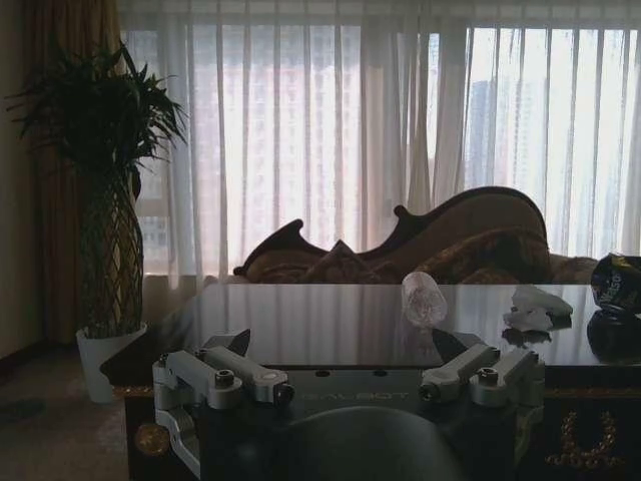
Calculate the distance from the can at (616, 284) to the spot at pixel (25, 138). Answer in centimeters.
302.1 centimeters
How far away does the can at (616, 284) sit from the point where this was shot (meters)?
0.684 meters
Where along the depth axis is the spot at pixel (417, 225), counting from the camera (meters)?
2.165 meters
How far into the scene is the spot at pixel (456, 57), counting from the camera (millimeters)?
2700 millimeters
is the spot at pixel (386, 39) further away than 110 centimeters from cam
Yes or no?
yes
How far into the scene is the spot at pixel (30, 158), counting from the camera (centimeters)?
251.2 centimeters
